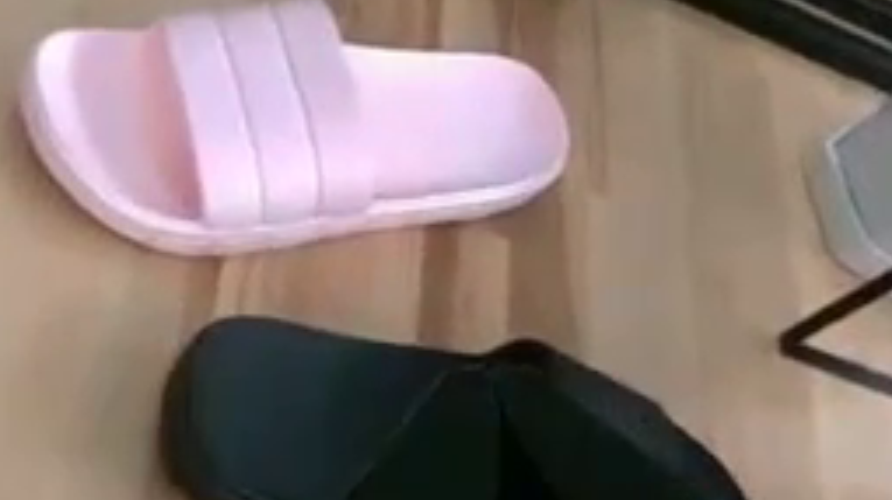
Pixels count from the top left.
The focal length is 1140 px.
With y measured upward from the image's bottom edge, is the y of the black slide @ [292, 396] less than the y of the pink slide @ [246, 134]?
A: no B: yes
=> B: yes
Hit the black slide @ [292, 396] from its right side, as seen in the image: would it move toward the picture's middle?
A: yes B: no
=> B: no
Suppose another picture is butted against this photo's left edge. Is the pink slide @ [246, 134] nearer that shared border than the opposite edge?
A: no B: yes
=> B: yes
